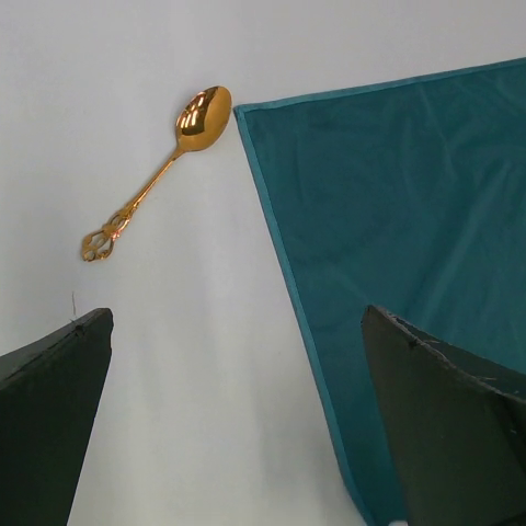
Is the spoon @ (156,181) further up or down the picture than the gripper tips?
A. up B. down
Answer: A
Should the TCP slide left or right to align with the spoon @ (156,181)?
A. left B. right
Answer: A
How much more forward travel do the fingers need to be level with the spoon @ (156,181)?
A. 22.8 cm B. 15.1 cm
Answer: A
